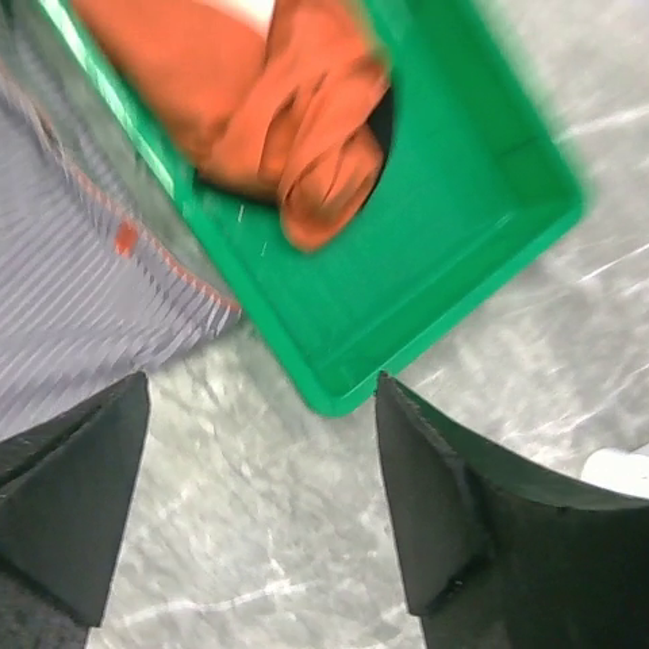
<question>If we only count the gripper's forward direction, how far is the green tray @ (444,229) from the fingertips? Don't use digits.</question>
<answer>Twenty-two centimetres</answer>
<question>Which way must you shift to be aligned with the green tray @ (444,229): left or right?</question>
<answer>Right</answer>
